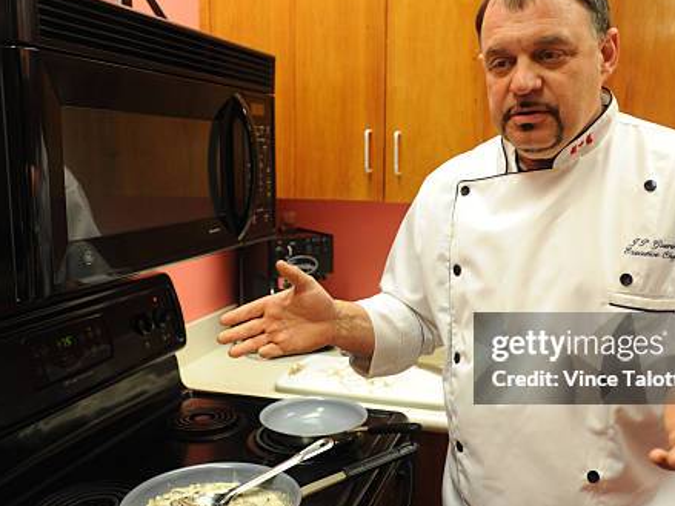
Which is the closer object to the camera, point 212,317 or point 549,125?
point 549,125

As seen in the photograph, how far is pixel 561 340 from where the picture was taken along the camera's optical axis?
1075 mm

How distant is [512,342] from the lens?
1.13 meters

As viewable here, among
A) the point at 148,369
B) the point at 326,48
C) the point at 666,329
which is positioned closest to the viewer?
the point at 666,329

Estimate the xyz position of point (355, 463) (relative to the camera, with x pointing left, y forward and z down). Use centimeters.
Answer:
(-3, 116, 37)

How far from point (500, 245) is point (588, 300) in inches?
7.1

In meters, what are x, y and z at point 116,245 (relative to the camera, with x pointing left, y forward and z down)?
(0.30, 0.93, -0.01)

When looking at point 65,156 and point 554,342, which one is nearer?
point 65,156

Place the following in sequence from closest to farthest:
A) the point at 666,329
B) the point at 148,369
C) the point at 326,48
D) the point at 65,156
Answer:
the point at 65,156 < the point at 666,329 < the point at 148,369 < the point at 326,48

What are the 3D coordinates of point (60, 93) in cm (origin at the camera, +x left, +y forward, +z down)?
(32, 80, -19)

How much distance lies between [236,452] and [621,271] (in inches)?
29.7

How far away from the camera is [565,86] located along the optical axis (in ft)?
3.31

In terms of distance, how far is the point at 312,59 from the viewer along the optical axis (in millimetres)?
1808

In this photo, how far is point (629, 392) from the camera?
3.41 ft

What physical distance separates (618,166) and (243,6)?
1204 mm

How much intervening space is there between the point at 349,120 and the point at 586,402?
103 cm

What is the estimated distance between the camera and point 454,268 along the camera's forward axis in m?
1.21

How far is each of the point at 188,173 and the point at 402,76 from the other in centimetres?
81

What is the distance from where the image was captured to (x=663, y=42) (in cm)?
147

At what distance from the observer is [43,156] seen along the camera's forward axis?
0.78 meters

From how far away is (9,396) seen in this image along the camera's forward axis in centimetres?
105

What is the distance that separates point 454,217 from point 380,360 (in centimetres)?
31

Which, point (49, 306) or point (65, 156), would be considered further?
point (49, 306)
